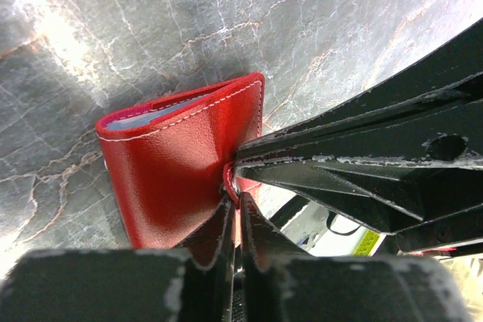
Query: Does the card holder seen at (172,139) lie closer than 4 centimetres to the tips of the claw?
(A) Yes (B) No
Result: B
